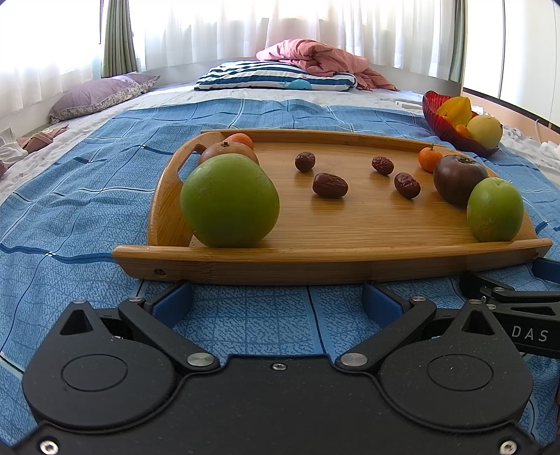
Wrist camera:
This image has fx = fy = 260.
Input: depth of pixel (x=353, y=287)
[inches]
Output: 6.0 in
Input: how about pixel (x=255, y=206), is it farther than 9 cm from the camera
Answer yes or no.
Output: yes
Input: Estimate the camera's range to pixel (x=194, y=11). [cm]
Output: 116.7 cm
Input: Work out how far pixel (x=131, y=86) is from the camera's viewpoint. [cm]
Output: 111.8 cm
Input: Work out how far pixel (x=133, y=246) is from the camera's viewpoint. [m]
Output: 0.141 m
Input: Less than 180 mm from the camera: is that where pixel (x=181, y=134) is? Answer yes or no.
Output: no
